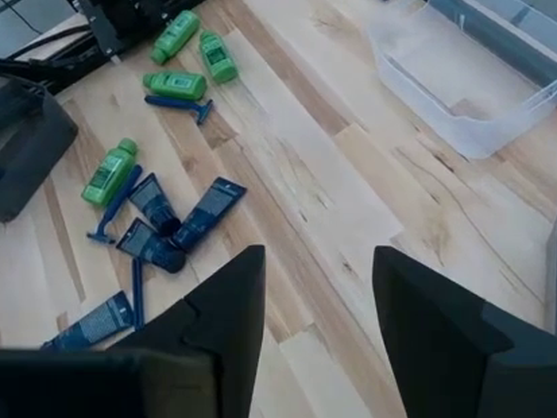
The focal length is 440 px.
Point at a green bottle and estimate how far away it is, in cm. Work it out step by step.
Location: (108, 178)
Edges: (92, 202), (133, 141)
Apparent size = √((133 - 92)² + (202 - 141)²) = 73 px
Real size ≈ 10.0 cm
Depth = focal length × real size / apparent size = 440 × 10.0 / 73 = 60.3 cm
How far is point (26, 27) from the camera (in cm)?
227.2
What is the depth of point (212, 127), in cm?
60.4
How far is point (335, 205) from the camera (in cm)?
49.9
